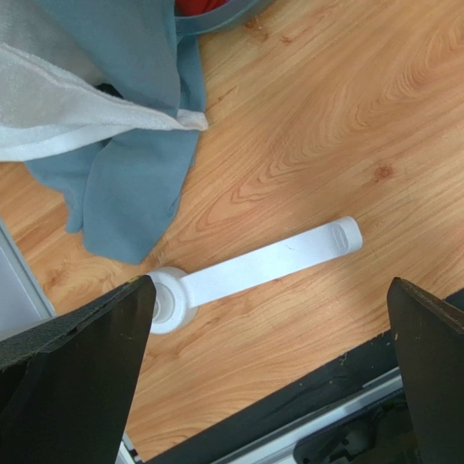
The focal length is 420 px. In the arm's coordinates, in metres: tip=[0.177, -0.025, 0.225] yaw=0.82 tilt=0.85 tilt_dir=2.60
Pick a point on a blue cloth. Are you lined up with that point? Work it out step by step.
Blue cloth: pixel (116, 178)
Where the gripper would land if lowered vertically: (327, 248)
Gap right in the picture ≈ -0.182 m
Gap up in the picture ≈ 0.057 m
Picture right, in the arm's axes = (cos(yaw), sin(yaw)) = (cos(0.82), sin(0.82)) = (0.682, 0.731)
Picture up, in the arm's axes = (-sin(yaw), cos(yaw)) = (-0.731, 0.682)
Move = gap right × picture right + gap up × picture up = -0.182 × (0.682, 0.731) + 0.057 × (-0.731, 0.682) = (-0.166, -0.094) m
Goal = tip + move = (0.177, -0.025) + (-0.166, -0.094) = (0.011, -0.119) m
Distance to move = √((-0.166)² + (-0.094)²) = 0.191 m
Lined up (within 0.02 m)? 0.191 ≥ 0.02, so no
